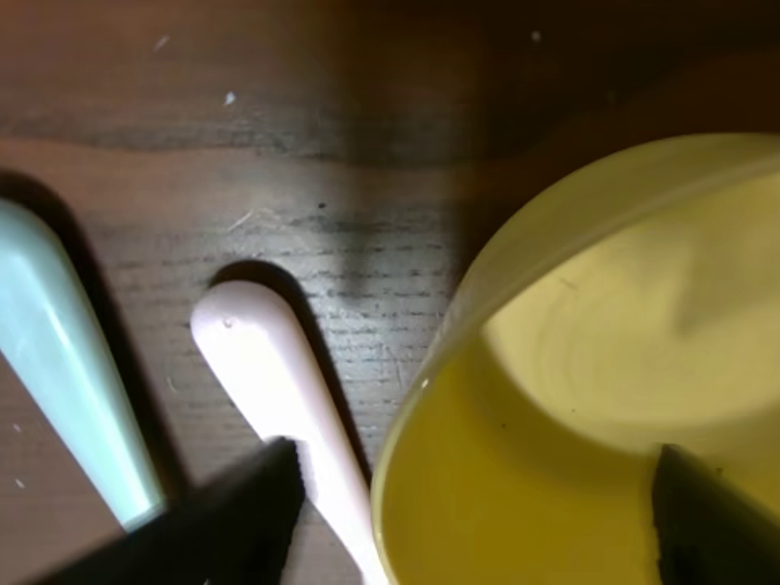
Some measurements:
(1) does the tool need to go right to center on the yellow bowl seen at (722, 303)
Solution: yes
(2) Homework: given the wrist camera view, must the robot's hand move up or down to point directly at the yellow bowl?
Solution: up
